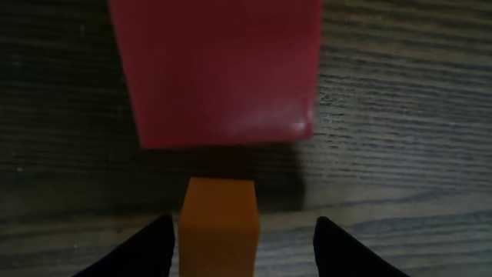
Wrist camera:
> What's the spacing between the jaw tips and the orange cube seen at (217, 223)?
0.02 meters
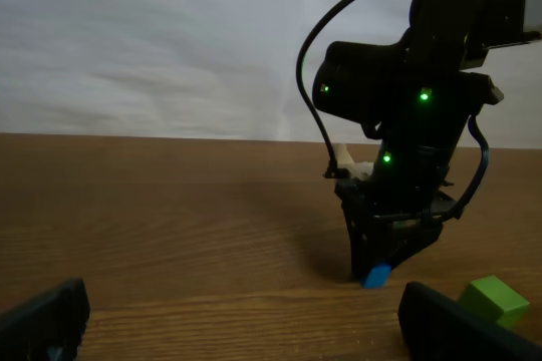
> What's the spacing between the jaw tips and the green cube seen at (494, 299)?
0.25 meters
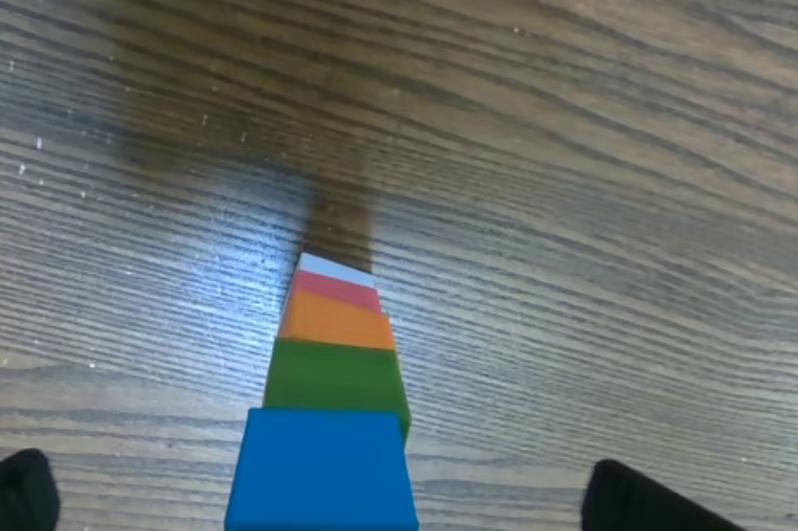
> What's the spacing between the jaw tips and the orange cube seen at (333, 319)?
0.04 meters
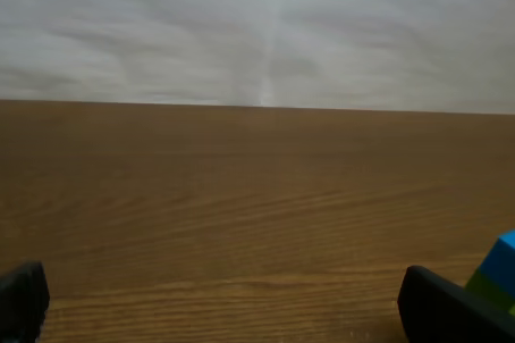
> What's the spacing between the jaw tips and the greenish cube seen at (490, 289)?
0.25 meters
